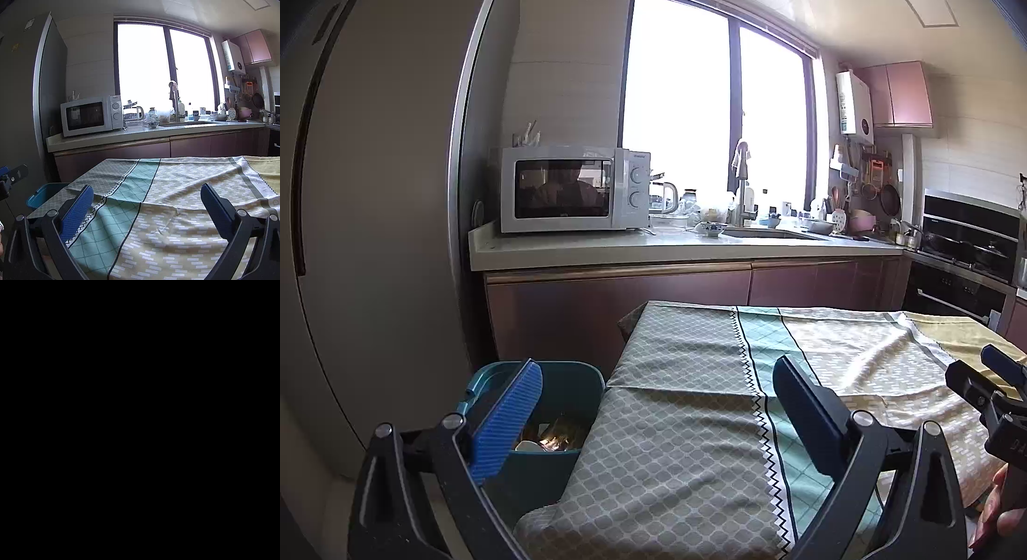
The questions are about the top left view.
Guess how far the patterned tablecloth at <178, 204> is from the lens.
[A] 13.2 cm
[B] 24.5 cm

[B] 24.5 cm

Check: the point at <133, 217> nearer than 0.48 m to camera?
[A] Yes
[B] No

[A] Yes

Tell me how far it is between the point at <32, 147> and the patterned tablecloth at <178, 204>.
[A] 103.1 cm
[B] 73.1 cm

[B] 73.1 cm

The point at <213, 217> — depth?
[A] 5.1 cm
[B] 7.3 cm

[B] 7.3 cm

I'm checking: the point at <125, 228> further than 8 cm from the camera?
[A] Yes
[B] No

[A] Yes

